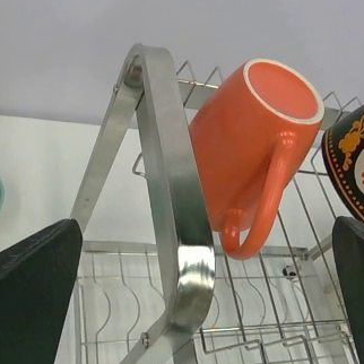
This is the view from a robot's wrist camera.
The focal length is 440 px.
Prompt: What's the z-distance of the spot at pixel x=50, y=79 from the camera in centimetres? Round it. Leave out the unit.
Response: 70

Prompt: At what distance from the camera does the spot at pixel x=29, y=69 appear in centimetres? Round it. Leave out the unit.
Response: 67

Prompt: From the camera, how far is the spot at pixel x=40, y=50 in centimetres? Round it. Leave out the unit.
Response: 65

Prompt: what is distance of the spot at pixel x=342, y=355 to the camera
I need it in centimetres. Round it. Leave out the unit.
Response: 69

